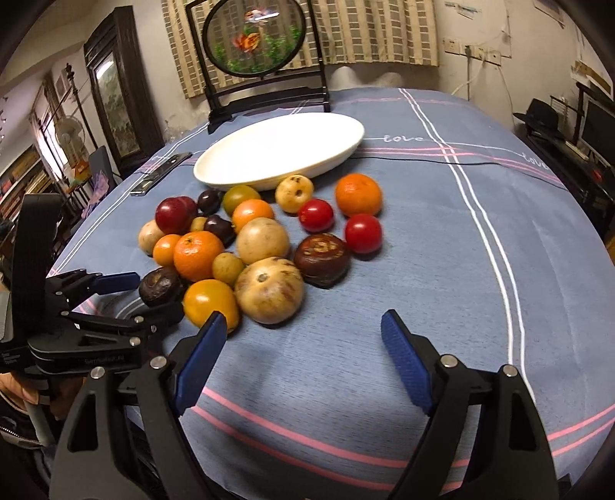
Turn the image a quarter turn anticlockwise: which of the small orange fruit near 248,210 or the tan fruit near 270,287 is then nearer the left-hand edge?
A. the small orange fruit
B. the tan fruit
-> A
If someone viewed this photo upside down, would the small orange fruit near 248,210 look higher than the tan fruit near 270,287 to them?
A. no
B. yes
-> A
